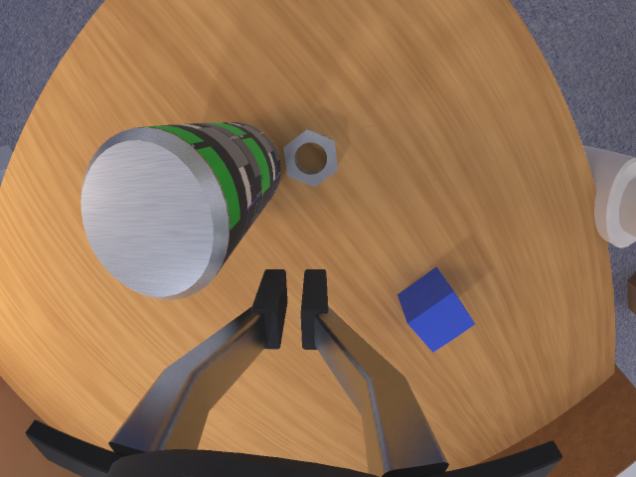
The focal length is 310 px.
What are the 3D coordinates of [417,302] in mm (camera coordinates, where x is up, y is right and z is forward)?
(-47, 73, 213)

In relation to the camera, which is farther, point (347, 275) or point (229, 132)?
point (347, 275)

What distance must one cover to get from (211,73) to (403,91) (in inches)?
5.21

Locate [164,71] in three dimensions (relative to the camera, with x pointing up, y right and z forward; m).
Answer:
(0.122, -0.112, 0.182)

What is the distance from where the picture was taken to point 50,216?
0.23m

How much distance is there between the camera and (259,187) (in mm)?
142

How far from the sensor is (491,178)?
20.3 centimetres

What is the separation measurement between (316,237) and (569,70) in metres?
1.40

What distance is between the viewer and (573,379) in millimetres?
286

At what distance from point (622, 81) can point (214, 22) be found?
1746 millimetres

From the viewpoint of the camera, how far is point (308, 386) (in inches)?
11.11

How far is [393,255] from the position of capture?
228mm

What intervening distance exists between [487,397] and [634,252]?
1834 mm

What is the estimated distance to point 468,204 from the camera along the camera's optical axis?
21.1cm

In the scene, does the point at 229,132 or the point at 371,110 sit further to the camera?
the point at 371,110

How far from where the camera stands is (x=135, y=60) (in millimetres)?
178

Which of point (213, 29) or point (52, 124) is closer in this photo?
point (213, 29)
